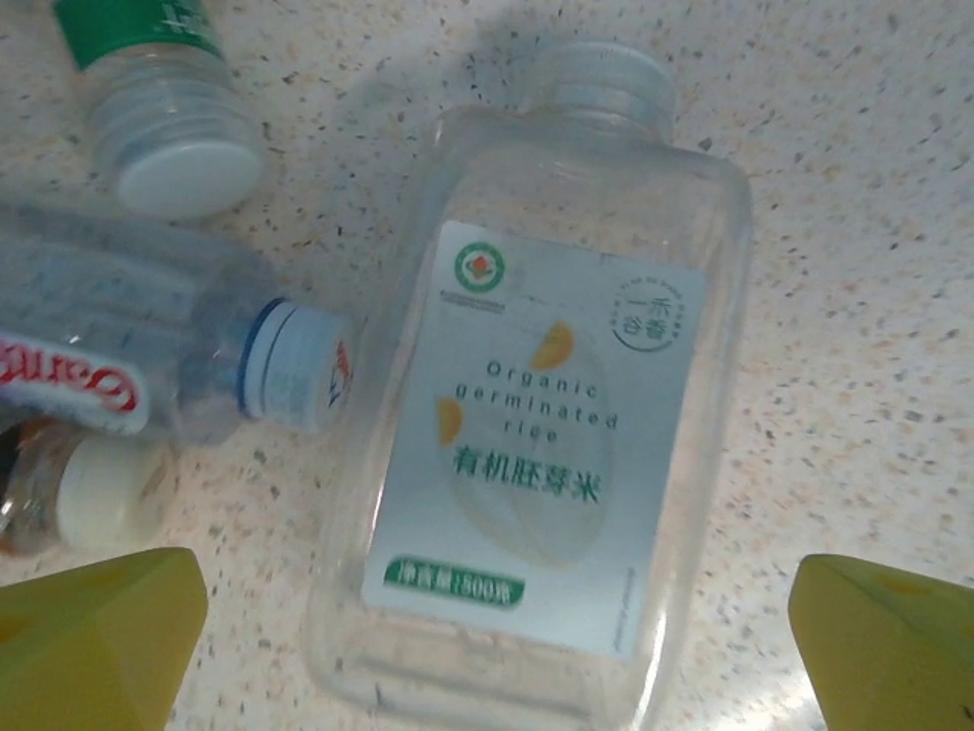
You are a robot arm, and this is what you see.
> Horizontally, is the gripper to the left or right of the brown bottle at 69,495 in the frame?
Right.
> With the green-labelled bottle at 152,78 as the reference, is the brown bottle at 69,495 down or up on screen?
Down.
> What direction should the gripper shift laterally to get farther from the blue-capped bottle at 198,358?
Right.
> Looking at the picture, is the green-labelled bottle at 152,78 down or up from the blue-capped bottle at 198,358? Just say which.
Up.
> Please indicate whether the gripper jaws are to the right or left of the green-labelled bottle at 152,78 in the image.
Right.
